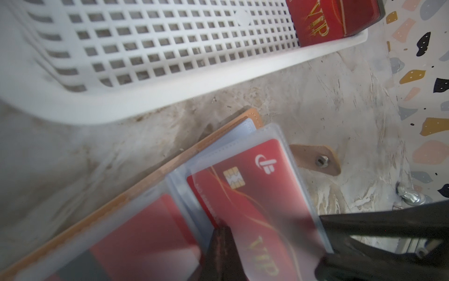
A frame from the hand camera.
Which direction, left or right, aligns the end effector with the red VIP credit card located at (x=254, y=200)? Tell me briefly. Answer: The red VIP credit card located at (x=254, y=200) is positioned to the gripper's right.
